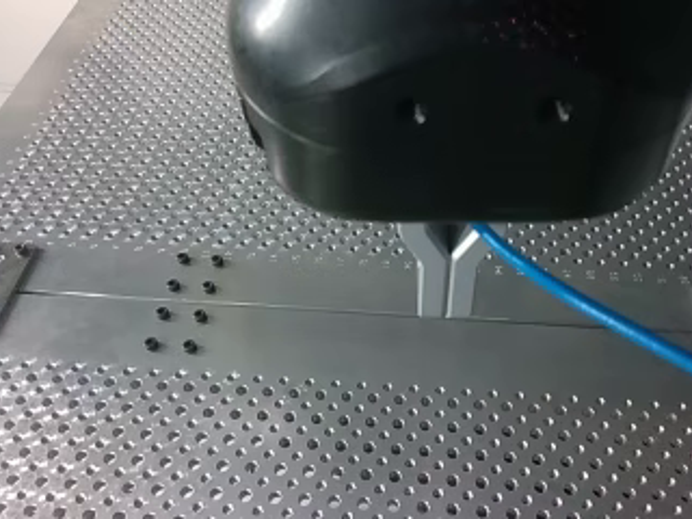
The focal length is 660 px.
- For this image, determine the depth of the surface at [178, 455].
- Looks like 47.0 centimetres.
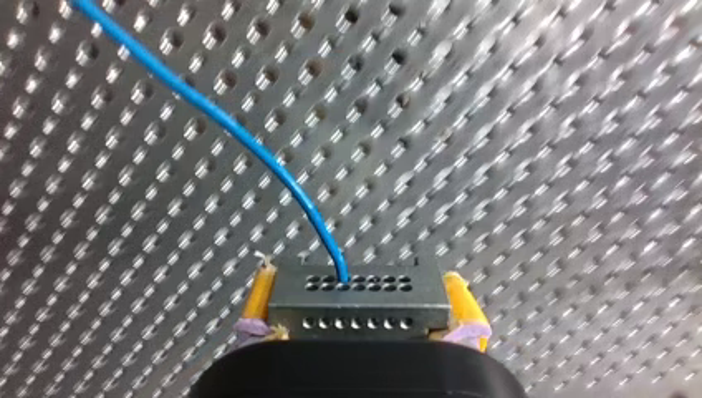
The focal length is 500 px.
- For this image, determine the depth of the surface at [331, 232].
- Looks like 26.5 centimetres.
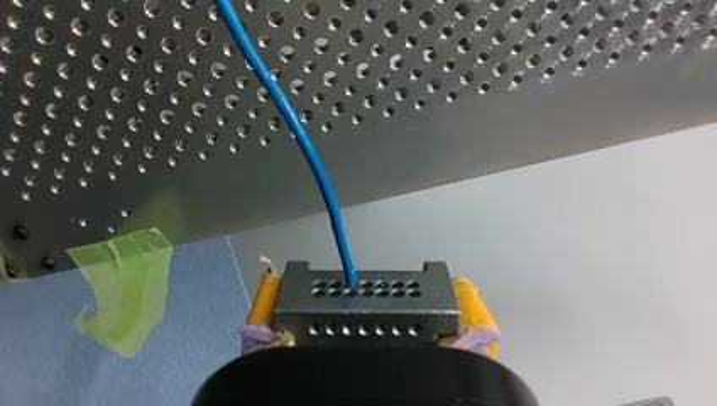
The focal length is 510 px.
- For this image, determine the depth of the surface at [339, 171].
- Looks like 34.2 centimetres.
